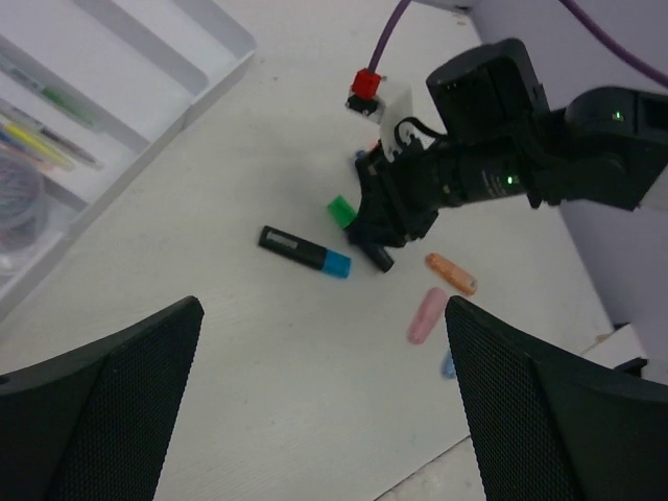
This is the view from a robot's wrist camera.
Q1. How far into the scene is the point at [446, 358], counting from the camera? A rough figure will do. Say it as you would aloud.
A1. fifty-one centimetres

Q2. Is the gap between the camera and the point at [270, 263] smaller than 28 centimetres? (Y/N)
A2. N

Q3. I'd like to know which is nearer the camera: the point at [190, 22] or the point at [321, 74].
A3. the point at [190, 22]

